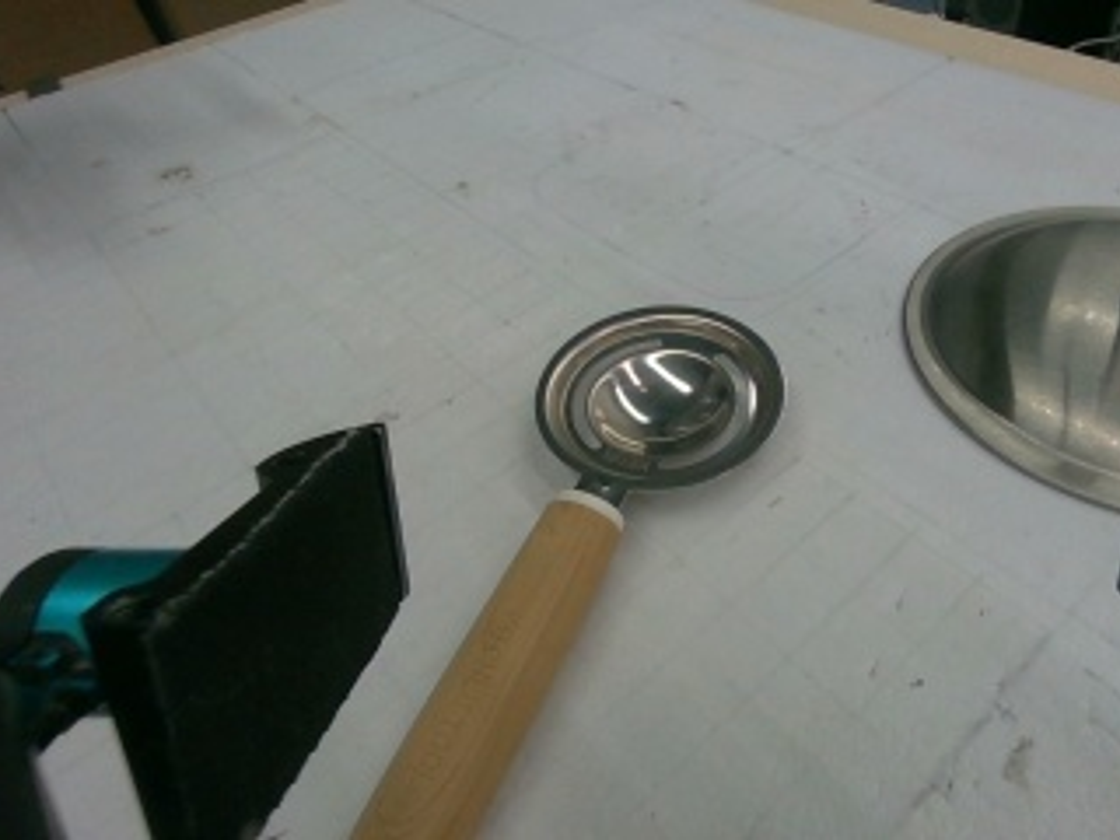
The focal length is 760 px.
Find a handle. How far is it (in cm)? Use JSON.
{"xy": [439, 782], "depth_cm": 15.0}
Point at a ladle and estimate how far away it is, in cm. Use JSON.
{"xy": [659, 386], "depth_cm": 23.2}
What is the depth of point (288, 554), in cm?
6.8
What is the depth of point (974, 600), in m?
0.184
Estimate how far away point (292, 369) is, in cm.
26.5
